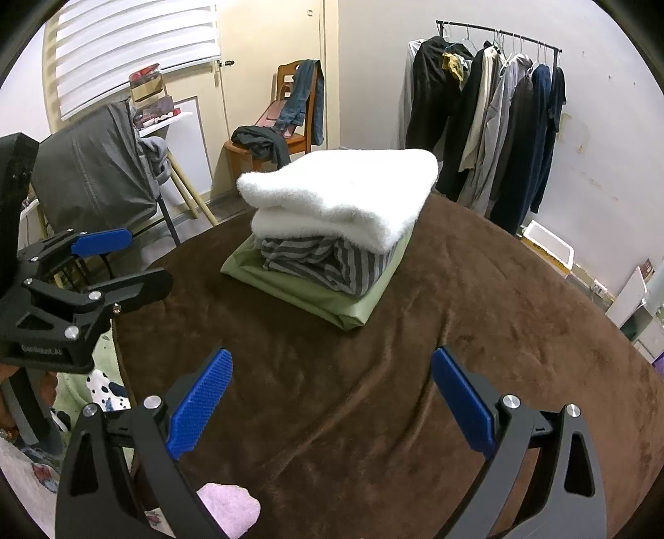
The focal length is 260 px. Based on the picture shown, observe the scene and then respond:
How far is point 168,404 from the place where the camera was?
0.216 ft

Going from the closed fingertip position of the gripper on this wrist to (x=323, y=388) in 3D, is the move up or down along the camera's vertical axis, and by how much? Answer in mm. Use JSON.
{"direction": "down", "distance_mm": 113}

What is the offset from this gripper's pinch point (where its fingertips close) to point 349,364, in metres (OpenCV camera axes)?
(0.027, 0.087, 0.211)

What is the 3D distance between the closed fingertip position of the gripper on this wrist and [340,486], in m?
0.231

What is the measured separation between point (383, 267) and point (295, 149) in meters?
1.095

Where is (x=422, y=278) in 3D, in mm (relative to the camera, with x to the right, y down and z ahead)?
(171, 6, 446)

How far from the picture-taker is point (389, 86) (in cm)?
122.6

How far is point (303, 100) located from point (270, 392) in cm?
127.8

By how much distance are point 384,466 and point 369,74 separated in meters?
1.832

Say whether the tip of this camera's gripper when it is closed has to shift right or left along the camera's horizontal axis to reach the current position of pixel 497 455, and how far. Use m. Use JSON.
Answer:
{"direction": "right", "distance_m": 0.045}

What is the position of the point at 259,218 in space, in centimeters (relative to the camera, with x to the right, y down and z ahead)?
(-11.6, -9.5, 41.2)

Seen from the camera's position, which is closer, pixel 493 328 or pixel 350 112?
pixel 493 328

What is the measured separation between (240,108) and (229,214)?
647mm

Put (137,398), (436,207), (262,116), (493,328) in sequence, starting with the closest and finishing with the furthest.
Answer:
(137,398), (493,328), (436,207), (262,116)

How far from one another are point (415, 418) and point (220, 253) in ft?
1.555

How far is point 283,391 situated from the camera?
1.030ft

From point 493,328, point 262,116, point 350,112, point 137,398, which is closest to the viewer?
point 137,398

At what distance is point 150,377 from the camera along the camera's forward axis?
0.309 meters

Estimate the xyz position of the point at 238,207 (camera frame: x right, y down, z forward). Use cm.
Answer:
(-56.0, -41.6, 147.5)

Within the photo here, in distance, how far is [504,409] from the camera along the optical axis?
0.202 ft

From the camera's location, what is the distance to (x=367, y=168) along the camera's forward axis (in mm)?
412

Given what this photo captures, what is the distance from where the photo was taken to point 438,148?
109.7 centimetres

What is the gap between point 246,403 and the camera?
299 mm

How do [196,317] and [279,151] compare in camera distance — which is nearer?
[196,317]

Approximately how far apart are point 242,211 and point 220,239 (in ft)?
3.189

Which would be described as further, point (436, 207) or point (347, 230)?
point (436, 207)

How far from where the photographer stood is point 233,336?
0.372 metres
